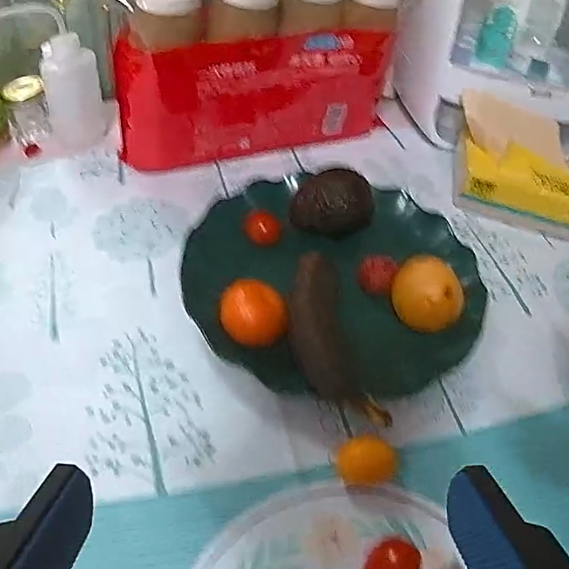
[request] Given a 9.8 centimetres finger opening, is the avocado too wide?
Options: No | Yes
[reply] No
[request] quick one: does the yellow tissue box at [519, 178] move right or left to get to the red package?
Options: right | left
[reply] left
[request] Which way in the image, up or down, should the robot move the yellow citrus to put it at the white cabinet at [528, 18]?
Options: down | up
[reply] up
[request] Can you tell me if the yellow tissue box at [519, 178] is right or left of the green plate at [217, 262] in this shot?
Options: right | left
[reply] right
